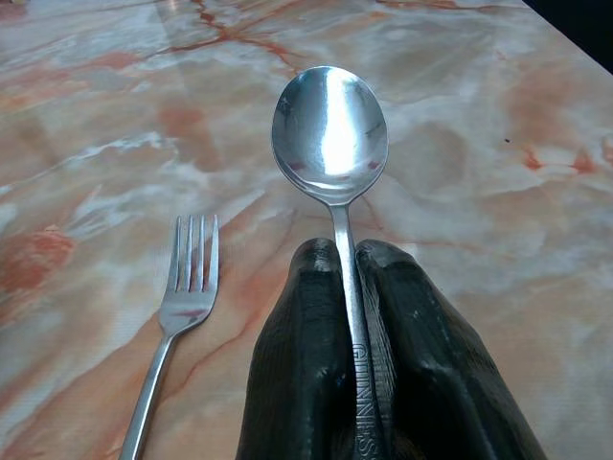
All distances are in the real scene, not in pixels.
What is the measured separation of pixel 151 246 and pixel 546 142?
0.216 metres

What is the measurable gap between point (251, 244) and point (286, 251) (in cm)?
1.8

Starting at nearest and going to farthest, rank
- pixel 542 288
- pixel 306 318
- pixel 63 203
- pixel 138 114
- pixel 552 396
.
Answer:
pixel 306 318, pixel 552 396, pixel 542 288, pixel 63 203, pixel 138 114

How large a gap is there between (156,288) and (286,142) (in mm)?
87

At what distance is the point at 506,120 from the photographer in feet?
0.753

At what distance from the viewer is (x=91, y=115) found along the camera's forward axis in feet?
0.994

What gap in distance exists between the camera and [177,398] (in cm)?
13.3

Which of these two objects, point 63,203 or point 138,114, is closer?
point 63,203

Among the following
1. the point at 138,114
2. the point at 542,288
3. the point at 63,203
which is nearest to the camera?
the point at 542,288

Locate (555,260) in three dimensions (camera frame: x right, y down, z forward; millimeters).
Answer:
(101, 14, 155)

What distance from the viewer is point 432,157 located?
21.1cm

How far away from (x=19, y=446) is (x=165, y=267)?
0.079 m

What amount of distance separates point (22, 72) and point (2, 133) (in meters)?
0.143

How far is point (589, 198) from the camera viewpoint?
0.176m

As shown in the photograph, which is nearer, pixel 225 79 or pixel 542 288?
pixel 542 288

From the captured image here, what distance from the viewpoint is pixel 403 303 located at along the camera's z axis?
0.226ft

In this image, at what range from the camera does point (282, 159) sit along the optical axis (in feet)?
0.457

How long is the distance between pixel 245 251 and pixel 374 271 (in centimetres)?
10.5

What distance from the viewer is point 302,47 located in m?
0.351

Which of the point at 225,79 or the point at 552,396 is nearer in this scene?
the point at 552,396

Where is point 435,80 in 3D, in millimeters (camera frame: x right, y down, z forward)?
(93, -105, 275)

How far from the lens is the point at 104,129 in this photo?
283 millimetres

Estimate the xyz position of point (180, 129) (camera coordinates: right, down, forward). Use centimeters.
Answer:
(-8.7, -6.7, 26.8)
